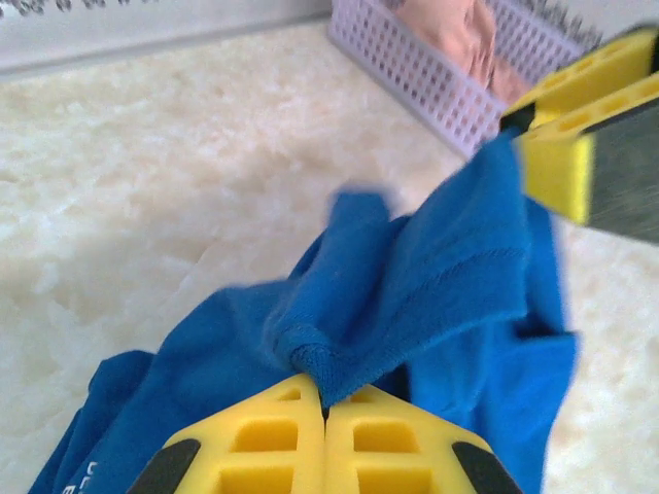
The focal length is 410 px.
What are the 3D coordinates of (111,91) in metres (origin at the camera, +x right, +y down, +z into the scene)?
(-0.214, -0.162, 0.408)

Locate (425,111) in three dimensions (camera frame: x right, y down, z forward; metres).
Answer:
(0.127, -0.171, 0.498)

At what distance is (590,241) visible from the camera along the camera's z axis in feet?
1.531

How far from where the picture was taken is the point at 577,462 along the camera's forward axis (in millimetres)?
317

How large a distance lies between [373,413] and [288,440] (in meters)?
0.016

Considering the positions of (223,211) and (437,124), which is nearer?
(223,211)

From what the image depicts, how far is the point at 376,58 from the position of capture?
513 millimetres

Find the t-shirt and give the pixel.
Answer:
[412, 298]

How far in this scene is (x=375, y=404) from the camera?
7.6 cm

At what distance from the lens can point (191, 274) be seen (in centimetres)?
32.3

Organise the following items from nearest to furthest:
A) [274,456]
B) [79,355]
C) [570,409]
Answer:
[274,456] < [79,355] < [570,409]

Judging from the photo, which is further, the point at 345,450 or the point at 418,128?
the point at 418,128

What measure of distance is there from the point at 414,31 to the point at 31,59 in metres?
0.403

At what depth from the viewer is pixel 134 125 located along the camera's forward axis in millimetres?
391

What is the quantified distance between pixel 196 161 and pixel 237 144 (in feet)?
0.157

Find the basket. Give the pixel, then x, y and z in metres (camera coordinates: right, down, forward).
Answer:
(431,77), at (0.126, -0.200, 0.465)

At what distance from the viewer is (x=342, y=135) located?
18.03 inches

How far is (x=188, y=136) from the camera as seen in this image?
401 mm

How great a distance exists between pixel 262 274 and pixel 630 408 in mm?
347
